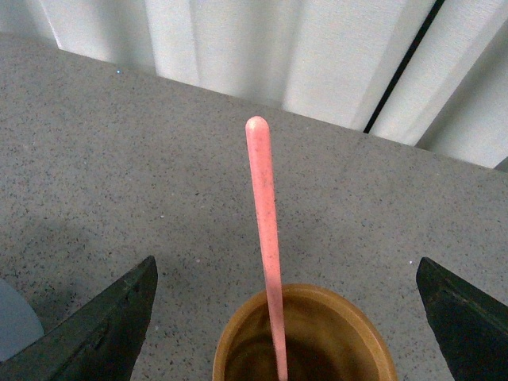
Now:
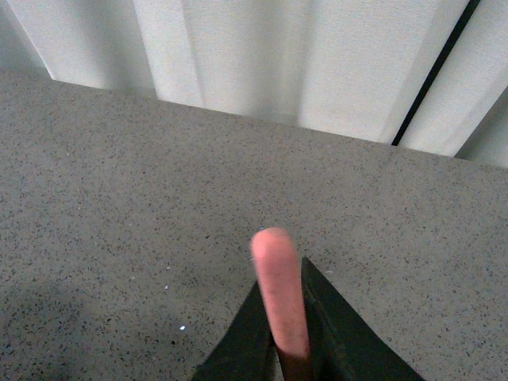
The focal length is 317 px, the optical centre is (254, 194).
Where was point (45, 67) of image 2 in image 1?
[54, 36]
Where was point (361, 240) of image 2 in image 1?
[327, 206]
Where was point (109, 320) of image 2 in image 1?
[110, 253]
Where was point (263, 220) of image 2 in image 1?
[245, 183]
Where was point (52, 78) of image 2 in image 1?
[60, 47]
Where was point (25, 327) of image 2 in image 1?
[39, 254]
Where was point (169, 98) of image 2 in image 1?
[168, 74]
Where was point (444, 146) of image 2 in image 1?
[407, 135]
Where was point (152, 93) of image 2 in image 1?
[153, 69]
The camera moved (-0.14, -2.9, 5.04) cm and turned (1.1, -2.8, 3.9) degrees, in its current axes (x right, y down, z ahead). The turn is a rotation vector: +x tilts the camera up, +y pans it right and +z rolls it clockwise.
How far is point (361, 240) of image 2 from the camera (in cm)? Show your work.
In image 1: (327, 206)
Lens distortion: small
Without the rotation = (327, 206) rotated by (-1.1, 2.8, -3.9) degrees = (344, 207)
Disparity in y = 207 - 240 = -33 px
Pixels from centre = 207 - 194 = 13 px
Depth = (focal length · move down - pixels from centre · move ahead) / disparity = (317 · (-2.9) - 13 · 5.04) / (-33) = (-919.3 - 65.52) / (-33) = -984.82 / (-33) = 29.8 cm
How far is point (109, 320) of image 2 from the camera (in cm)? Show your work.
In image 1: (110, 253)
Lens distortion: small
Without the rotation = (110, 253) rotated by (-1.1, 2.8, -3.9) degrees = (132, 267)
Disparity in y = 267 - 320 = -53 px
Pixels from centre = 267 - 194 = 73 px
Depth = (focal length · move down - pixels from centre · move ahead) / disparity = (317 · (-2.9) - 73 · 5.04) / (-53) = (-919.3 - 367.92) / (-53) = -1287.22 / (-53) = 24.3 cm
